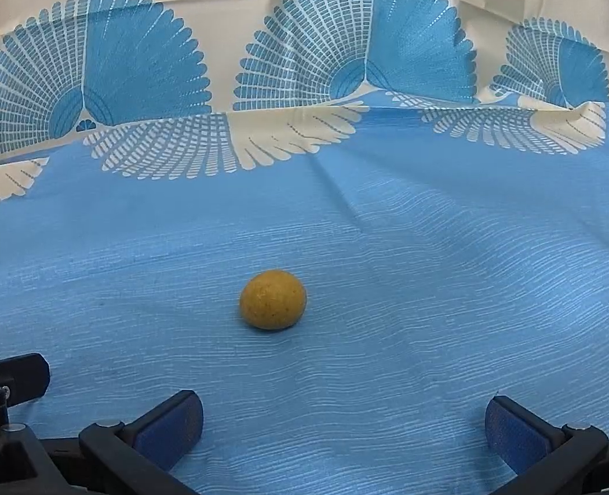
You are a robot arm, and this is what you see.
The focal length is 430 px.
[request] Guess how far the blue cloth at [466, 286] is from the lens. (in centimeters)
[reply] Looks like 18.6 cm.
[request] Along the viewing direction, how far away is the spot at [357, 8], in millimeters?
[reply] Its depth is about 393 mm.
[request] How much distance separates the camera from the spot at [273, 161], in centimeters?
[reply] Looks like 31.6 cm.
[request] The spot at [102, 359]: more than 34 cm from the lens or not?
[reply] no
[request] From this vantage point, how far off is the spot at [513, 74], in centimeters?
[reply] 43.4 cm or so.
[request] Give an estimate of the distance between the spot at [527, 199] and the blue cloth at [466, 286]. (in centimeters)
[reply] I get 10.9 cm.
